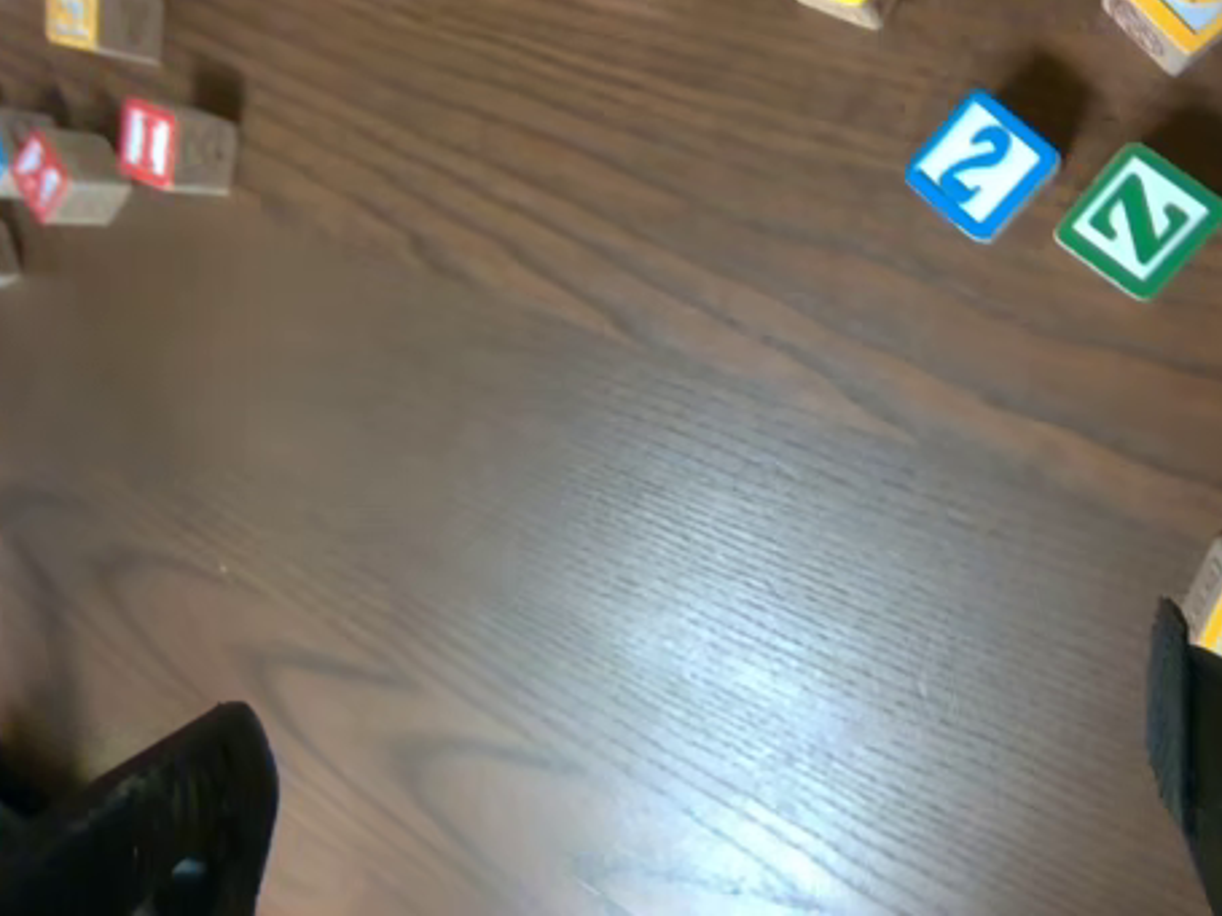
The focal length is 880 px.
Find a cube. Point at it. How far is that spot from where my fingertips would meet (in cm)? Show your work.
Where the fingertips would meet: pixel (678, 748), depth ≈ 9.5 cm
Cube: pixel (987, 165), depth ≈ 23.2 cm
Forward = object depth − fingertip depth = 23.2 − 9.5 = 13.7 cm
Right of the fingertips ≈ 8.2 cm
Down from the fingertips ≈ -10.5 cm
Distance = √(forward² + right² + down²) = √(13.7² + 8.2² + (-10.5)²) = 19.1 cm
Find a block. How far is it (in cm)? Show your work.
Pixel: (1148, 216)
Edges: (1091, 185), (1188, 257)
Apparent size = √((1188 − 1091)² + (257 − 185)²) = 121 px
True size ≈ 3.0 cm
Depth = focal length × true size / apparent size = 880 × 3.0 / 121 = 21.8 cm
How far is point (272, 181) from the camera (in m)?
0.37
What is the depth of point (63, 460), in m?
0.46
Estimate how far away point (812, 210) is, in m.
0.28
